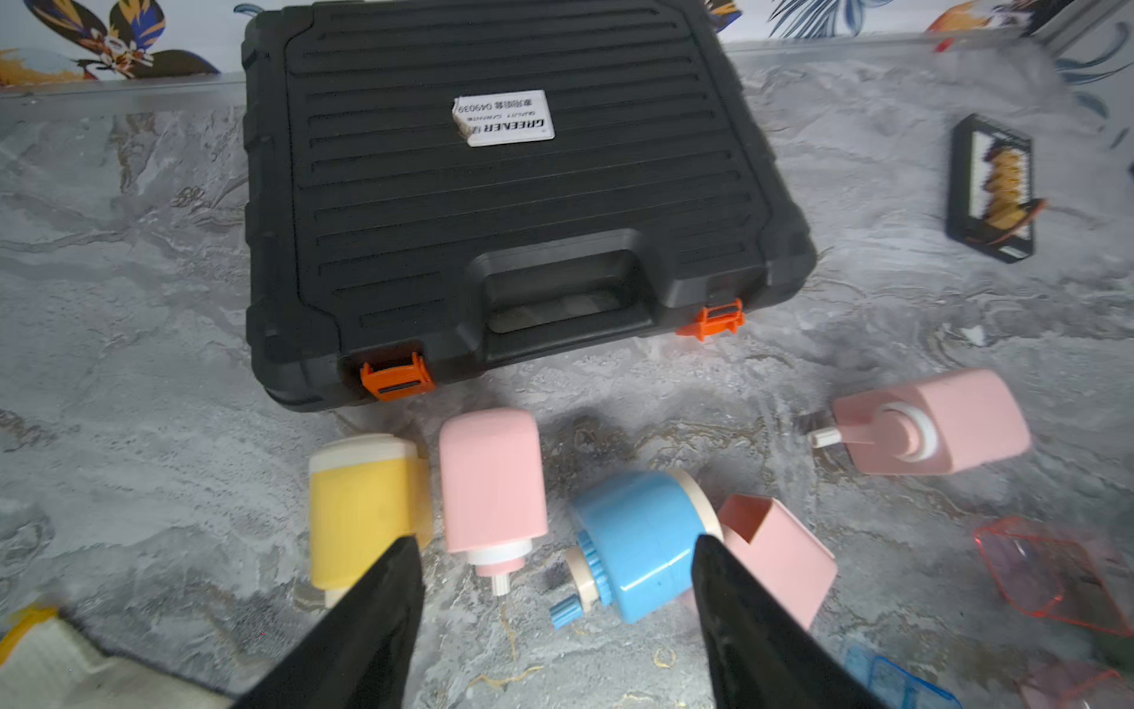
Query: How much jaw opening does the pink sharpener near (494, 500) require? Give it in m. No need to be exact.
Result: I'd estimate 0.05 m.
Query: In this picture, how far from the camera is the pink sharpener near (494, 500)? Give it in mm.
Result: Somewhere near 202 mm.
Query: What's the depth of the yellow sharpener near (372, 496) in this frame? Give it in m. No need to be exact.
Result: It's roughly 0.19 m from the lens.
